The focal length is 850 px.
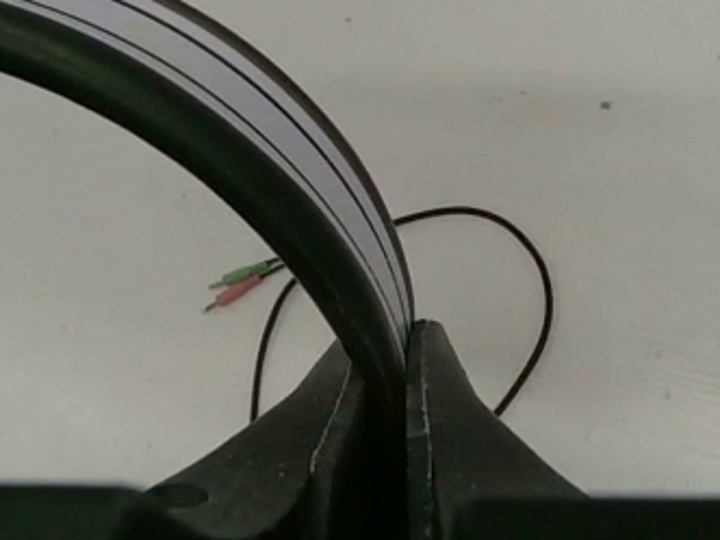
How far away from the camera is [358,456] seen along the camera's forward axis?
0.086 m

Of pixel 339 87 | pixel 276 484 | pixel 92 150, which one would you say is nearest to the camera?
pixel 276 484

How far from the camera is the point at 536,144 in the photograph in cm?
53.0

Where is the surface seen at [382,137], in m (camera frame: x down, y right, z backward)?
(-0.091, 0.016, -0.581)

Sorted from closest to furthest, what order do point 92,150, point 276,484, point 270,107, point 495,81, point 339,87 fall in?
point 276,484 → point 270,107 → point 495,81 → point 339,87 → point 92,150

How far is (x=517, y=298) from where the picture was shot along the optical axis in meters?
0.508

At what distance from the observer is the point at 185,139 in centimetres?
10.1

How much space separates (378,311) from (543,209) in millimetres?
419

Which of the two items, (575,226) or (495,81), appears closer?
(575,226)

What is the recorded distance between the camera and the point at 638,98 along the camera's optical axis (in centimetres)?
50.8

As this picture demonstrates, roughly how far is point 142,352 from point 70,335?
70 mm

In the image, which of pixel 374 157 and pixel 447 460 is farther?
pixel 374 157

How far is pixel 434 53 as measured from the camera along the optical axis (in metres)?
0.581

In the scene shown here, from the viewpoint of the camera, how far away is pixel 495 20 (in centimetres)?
56.7

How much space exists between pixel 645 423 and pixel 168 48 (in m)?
0.408

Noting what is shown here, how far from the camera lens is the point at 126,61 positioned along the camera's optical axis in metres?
0.100

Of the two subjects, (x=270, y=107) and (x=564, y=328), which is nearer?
(x=270, y=107)

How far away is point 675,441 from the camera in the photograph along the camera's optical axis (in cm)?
44.7

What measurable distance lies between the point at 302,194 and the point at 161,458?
0.515 meters

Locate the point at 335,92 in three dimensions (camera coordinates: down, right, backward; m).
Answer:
(-0.128, -0.017, -0.609)

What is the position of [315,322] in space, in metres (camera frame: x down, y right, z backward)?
(0.034, -0.028, -0.564)

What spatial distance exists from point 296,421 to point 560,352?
1.354ft

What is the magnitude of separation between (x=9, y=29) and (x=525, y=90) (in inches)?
18.83
